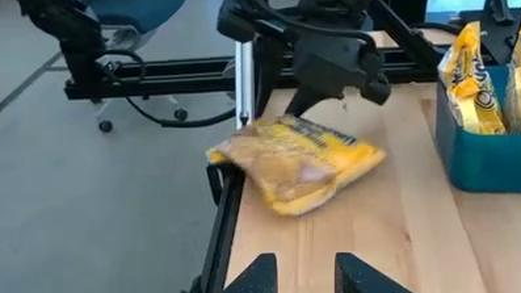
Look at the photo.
Reading the photo as a north-up map, which of the black frame rail at (227, 241) or the yellow Maruchan packet at (299, 164) would you reach first when walking in from its southern edge? The black frame rail
Which way should the gripper move sideways to back away from the black frame rail at (227, 241), left or right, from the camera's view? Right
If the gripper closed right now aiming at the black frame rail at (227, 241), on which side of the gripper, from the camera's view, would the black frame rail at (227, 241) be left behind, left or right? Left
